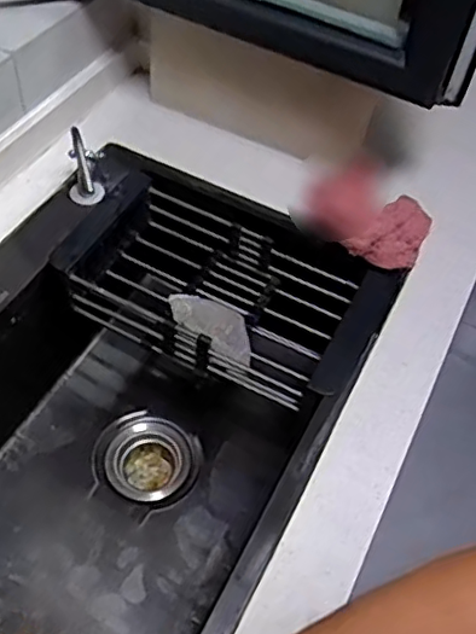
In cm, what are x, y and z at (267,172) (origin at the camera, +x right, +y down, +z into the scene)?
(4.0, -19.8, 93.0)

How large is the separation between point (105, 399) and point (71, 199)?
0.338 metres

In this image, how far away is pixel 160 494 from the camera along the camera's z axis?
2.891ft

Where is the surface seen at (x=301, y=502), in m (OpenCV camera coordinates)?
(0.059, 0.174, 0.650)

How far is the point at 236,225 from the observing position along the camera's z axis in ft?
2.853

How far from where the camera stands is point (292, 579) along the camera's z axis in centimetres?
60.4

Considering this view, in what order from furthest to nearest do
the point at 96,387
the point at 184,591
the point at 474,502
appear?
the point at 474,502 > the point at 96,387 > the point at 184,591

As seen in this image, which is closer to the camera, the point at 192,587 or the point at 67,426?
the point at 192,587

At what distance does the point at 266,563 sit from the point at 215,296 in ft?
1.210

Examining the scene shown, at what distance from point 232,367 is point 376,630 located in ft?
1.505

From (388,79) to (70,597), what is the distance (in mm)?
655

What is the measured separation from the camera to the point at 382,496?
65.7 centimetres

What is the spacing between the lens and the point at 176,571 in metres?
0.798

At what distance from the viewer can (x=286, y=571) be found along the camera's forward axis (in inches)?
23.93

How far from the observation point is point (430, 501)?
1437mm

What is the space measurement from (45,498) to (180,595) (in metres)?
0.202

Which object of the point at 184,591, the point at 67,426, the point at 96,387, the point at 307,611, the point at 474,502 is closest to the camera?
the point at 307,611

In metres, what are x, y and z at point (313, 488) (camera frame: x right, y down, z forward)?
(0.072, 0.162, 0.657)

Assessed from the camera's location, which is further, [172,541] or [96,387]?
[96,387]

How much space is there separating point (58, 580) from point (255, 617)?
0.298 meters

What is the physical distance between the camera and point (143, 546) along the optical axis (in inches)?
31.85

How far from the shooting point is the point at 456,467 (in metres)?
1.457

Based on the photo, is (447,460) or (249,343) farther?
(447,460)
